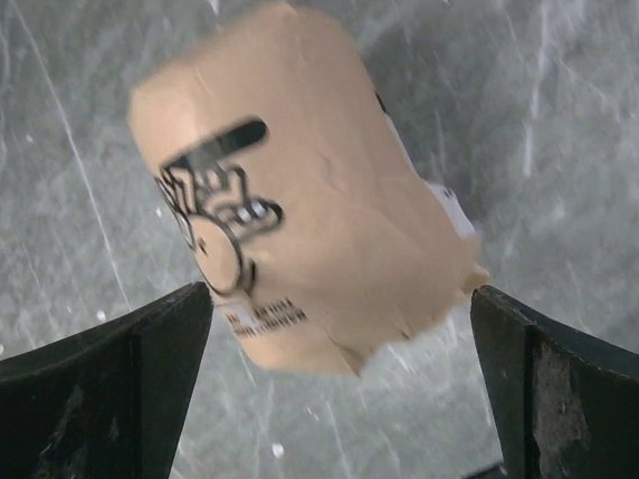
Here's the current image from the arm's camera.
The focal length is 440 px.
**Forward gap along the approach axis between gripper tips and the tan paper-wrapped printed roll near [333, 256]? A rough figure will do.**
1 cm or so.

**aligned with the tan paper-wrapped printed roll within 2 cm?**
Yes

